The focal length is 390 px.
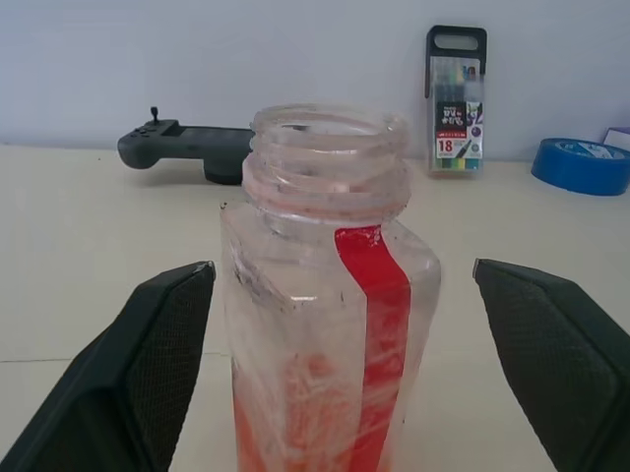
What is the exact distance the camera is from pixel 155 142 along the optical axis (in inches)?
16.53

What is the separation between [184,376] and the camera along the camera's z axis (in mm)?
78

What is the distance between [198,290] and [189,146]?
14.68 inches

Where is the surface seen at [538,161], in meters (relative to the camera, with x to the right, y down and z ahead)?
(0.319, -0.109, 0.555)

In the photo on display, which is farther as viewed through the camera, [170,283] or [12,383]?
[12,383]

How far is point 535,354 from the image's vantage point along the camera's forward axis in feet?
0.248

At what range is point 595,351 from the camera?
0.061 metres

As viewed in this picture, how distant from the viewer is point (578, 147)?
56.3 centimetres

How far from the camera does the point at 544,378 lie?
0.073 metres

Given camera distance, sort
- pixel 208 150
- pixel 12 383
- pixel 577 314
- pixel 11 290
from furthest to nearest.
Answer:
pixel 208 150 → pixel 11 290 → pixel 12 383 → pixel 577 314

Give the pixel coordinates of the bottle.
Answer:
(330, 335)

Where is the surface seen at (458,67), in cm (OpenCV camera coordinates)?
(19.0, -23.0, 52.1)

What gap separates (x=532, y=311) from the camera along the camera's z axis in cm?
7.8

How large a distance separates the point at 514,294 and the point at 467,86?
0.508m

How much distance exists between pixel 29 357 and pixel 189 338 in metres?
0.200

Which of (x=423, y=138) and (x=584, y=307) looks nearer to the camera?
(x=584, y=307)

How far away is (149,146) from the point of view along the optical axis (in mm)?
418
